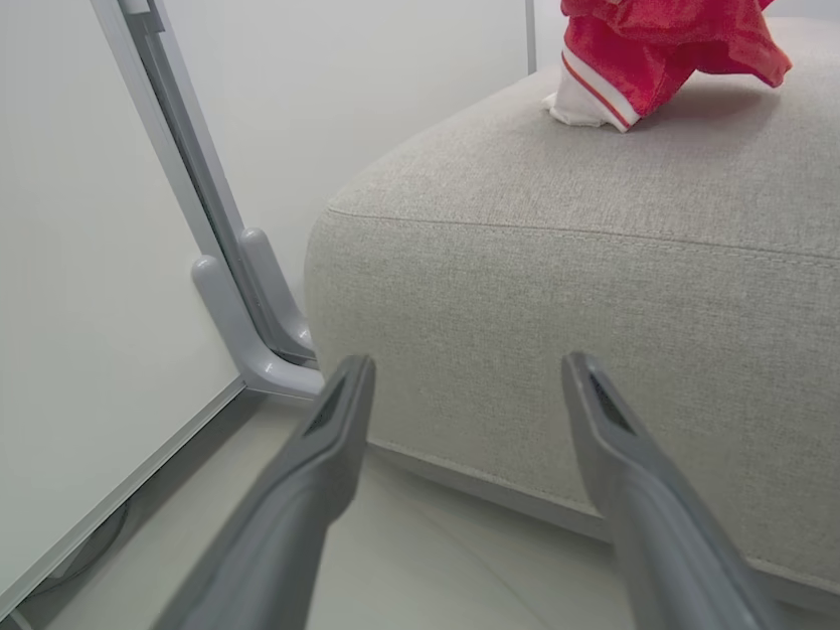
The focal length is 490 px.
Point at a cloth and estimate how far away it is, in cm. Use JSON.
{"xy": [649, 31], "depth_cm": 29.5}
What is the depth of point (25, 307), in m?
0.42
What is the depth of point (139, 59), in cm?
48.2
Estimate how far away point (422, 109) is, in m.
0.97
